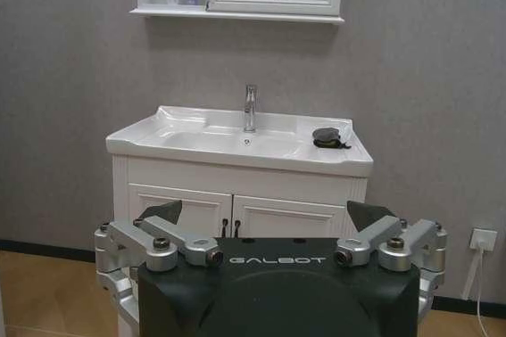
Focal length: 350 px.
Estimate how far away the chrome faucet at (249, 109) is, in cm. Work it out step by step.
Real size ≈ 18.2 cm
Endpoints: (249, 132), (250, 85)
Size in pixels = √((250 - 249)² + (132 - 85)²) = 47 px
Distance from the camera = focal length · real size / size in pixels = 350 · 18.2 / 47 = 135.5 cm
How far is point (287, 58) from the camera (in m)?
1.319
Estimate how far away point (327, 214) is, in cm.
97.0
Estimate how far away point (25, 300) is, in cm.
141.0
